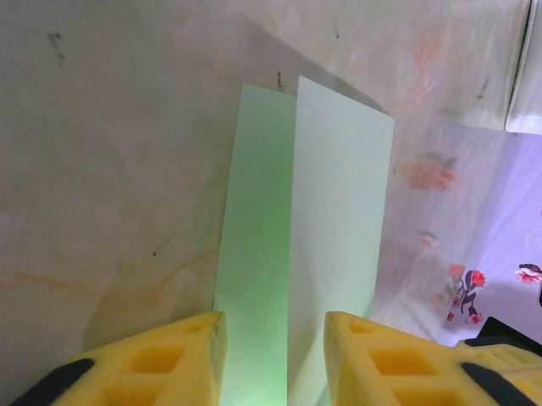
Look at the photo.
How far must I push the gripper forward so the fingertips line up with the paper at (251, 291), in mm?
8 millimeters
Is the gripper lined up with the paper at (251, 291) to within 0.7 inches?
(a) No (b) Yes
b
